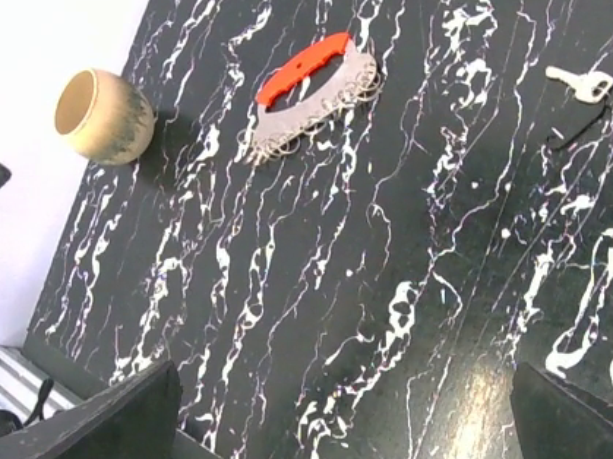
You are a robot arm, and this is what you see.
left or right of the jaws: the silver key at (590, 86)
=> Right
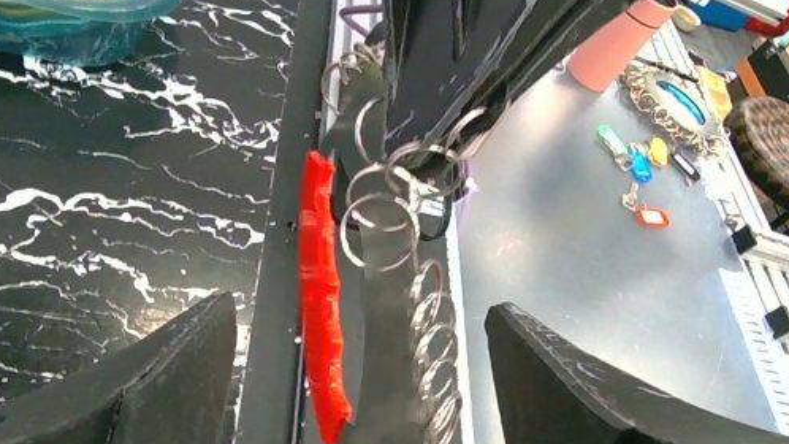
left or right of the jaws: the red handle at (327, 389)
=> Left
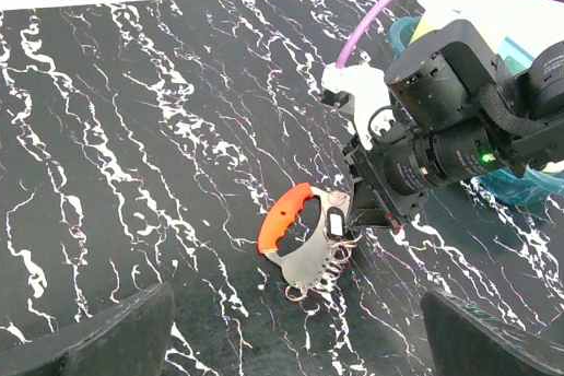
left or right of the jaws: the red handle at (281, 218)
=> Left
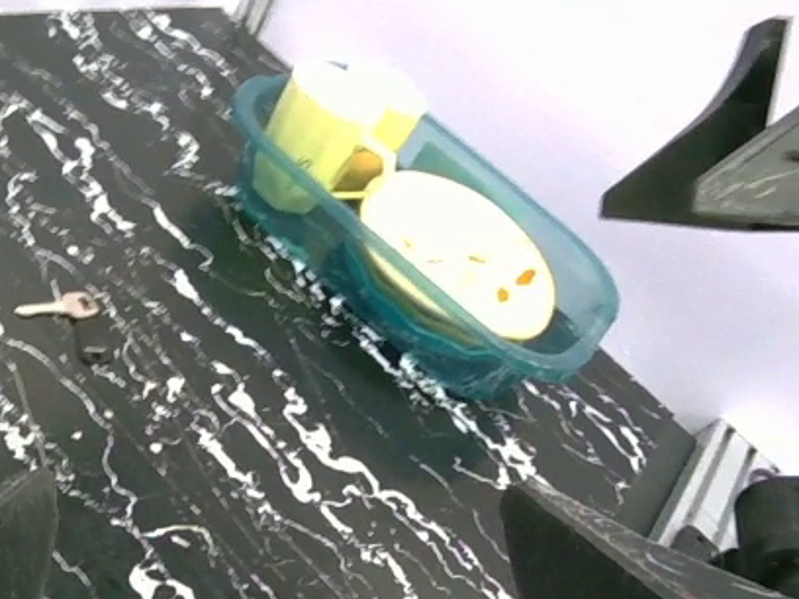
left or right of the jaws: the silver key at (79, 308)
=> Left
